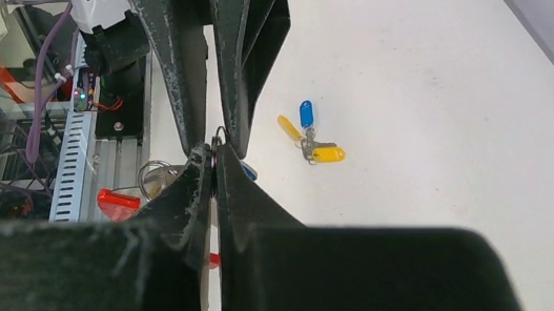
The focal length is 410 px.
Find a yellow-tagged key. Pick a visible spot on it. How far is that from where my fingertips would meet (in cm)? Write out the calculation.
Where the fingertips would meet: at (215, 152), depth ~ 14.9 cm
Yellow-tagged key: at (326, 153), depth ~ 58.4 cm
Forward = object depth - fingertip depth = 58.4 - 14.9 = 43.5 cm
Right of the fingertips ~ 15.4 cm
Down from the fingertips ~ 5.4 cm
Distance = sqrt(forward**2 + right**2 + down**2) = sqrt(43.5**2 + 15.4**2 + 5.4**2) = 46.5 cm
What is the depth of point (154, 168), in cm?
57.1
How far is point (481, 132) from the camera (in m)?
0.62
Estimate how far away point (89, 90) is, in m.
0.66
